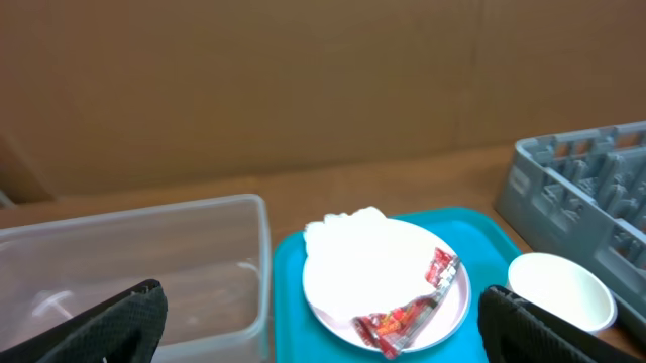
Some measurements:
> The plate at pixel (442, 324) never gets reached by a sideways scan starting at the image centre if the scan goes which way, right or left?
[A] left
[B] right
A
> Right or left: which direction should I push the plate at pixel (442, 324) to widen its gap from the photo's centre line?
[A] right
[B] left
A
